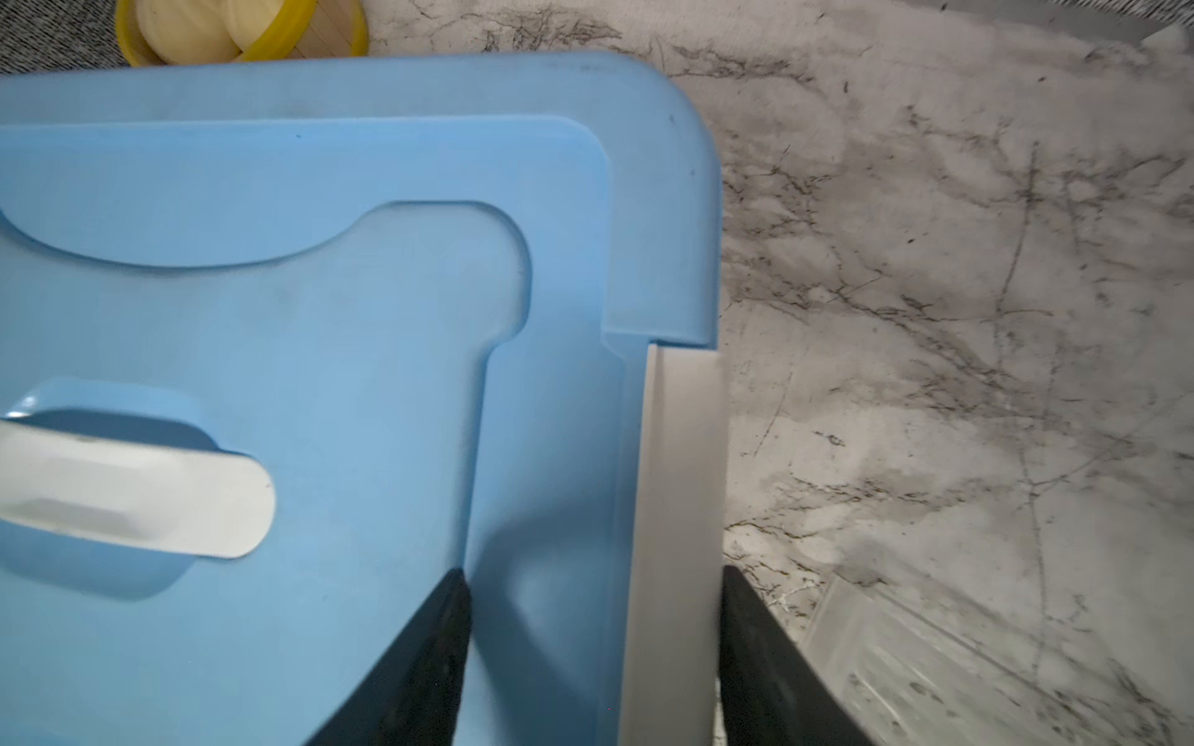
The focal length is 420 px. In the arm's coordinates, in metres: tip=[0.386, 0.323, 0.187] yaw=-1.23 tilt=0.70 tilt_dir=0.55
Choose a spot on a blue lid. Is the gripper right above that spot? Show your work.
Blue lid: at (367, 268)
Spot straight below the gripper: (575, 595)
Error right in the picture ≈ -0.054 m
Error up in the picture ≈ 0.075 m
Picture right, in the arm's axes = (cos(yaw), sin(yaw)) = (cos(-1.23), sin(-1.23)) = (0.334, -0.942)
Picture up, in the arm's axes = (-sin(yaw), cos(yaw)) = (0.942, 0.334)
Move = error right × picture right + error up × picture up = -0.054 × (0.334, -0.942) + 0.075 × (0.942, 0.334) = (0.053, 0.076) m
Goal = tip + move = (0.386, 0.323) + (0.053, 0.076) = (0.439, 0.399) m
Length of the move = √(0.053² + 0.076²) = 0.093 m
Lined up (within 0.02 m)? 0.093 ≥ 0.02, so no
